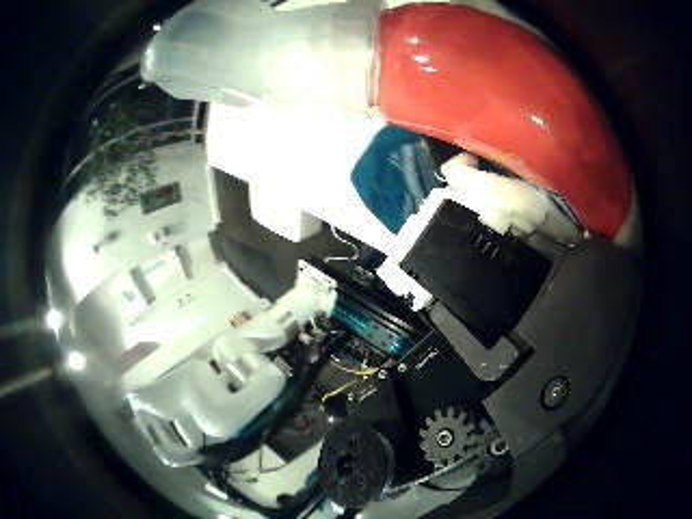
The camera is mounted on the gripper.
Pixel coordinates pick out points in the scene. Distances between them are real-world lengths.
Pixel (277, 310) and pixel (373, 154) are 40.3 centimeters apart.
In camera coordinates, pixel (418, 180) has a depth of 19.2 centimeters.
The z-distance from the camera to pixel (308, 232) is 108.5 centimeters.
Taking depth into account, pixel (377, 156) and pixel (418, 180) are 8.1 centimeters apart.
The depth of pixel (349, 254) is 131.0 centimeters.
